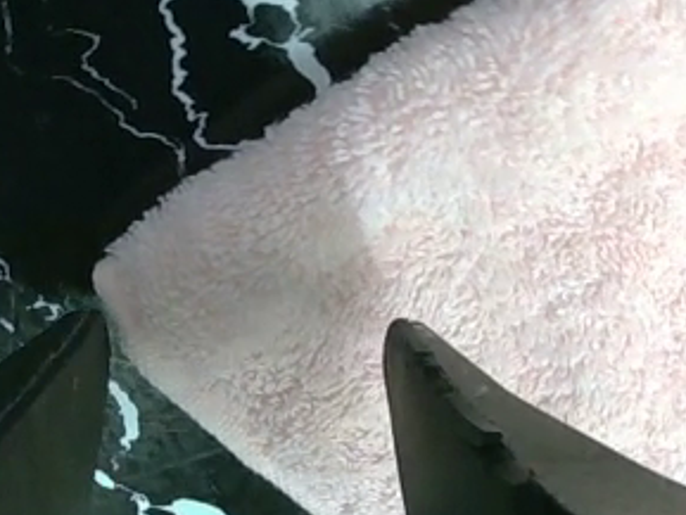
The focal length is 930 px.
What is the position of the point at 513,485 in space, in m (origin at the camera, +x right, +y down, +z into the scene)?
(0.015, 0.020, 0.084)

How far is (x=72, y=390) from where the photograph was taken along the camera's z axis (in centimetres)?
12.1

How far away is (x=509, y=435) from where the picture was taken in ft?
0.32

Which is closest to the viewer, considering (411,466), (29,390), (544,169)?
(29,390)

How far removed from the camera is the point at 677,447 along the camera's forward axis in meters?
0.20

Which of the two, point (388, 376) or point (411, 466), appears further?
point (388, 376)

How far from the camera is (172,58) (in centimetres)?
14.2

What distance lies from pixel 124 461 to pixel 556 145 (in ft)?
0.32

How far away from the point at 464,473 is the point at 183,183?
7.3 cm

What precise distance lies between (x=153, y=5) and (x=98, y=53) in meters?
0.01

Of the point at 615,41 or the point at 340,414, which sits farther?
the point at 340,414

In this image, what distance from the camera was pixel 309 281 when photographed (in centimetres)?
16.2

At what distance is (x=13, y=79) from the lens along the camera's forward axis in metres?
0.14

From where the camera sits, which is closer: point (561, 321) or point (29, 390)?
point (29, 390)

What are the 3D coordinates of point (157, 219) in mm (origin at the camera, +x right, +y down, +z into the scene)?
(-31, -6, 153)

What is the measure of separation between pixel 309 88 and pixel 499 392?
6.2cm

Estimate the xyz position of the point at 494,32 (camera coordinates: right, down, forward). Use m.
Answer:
(0.024, -0.036, 0.148)

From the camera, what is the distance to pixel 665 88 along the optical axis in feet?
0.52

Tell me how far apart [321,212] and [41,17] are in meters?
0.06

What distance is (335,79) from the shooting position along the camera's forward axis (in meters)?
0.15

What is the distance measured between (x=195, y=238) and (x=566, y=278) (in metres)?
0.07

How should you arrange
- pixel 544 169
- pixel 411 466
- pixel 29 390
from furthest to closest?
pixel 544 169
pixel 411 466
pixel 29 390

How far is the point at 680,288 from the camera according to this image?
0.581ft
